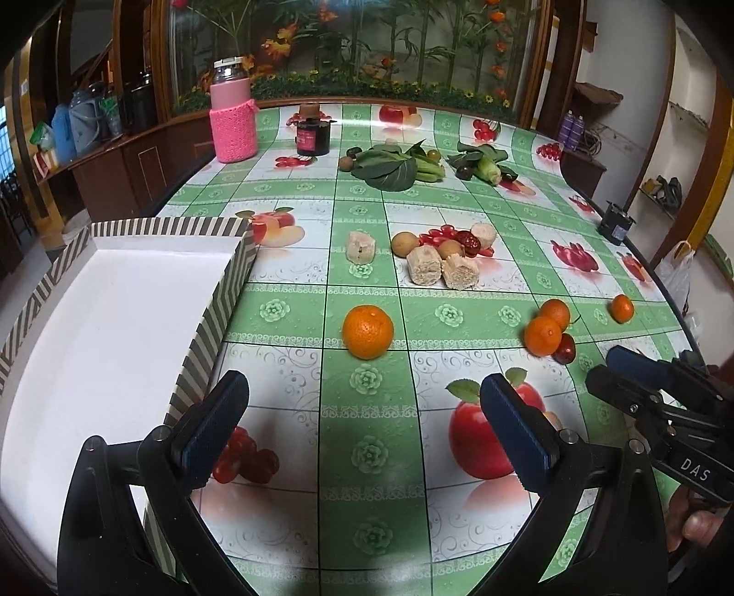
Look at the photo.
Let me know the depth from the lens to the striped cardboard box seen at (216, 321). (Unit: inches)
6.3 inches
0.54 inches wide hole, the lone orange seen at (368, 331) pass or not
No
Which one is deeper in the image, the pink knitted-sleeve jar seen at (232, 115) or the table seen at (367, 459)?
The pink knitted-sleeve jar
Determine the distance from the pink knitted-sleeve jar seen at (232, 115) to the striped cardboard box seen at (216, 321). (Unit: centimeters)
37.2 centimeters
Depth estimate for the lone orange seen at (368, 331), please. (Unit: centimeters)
16.7 centimeters
